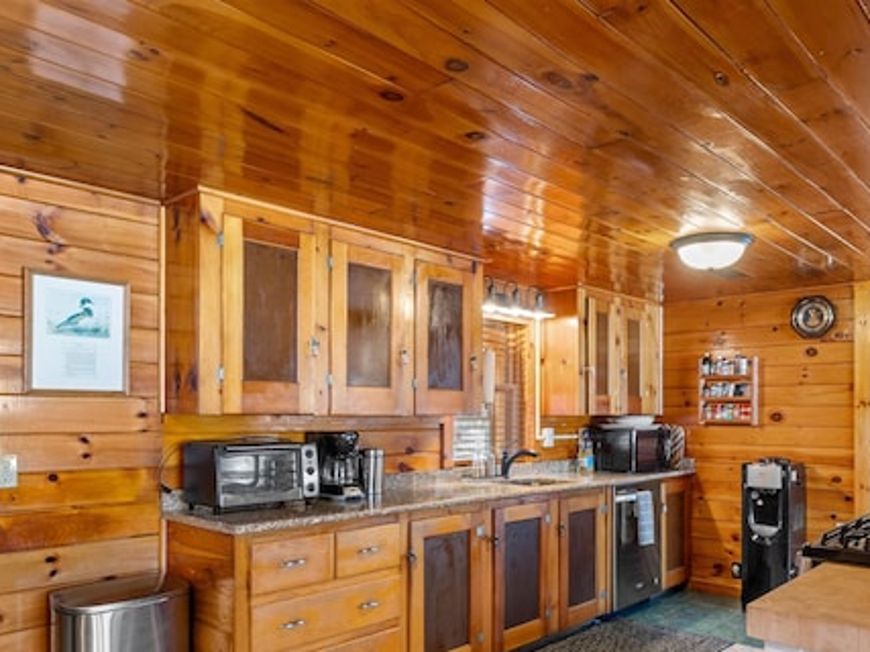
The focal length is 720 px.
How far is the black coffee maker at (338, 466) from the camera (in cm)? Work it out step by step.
Edge pixels: (334, 431), (334, 498)
Physical span ≈ 31.0 cm
Span in pixels = 498 - 431 = 67 px
Depth = focal length · physical span / span in pixels = 720 · 31.0 / 67 = 333.1 cm
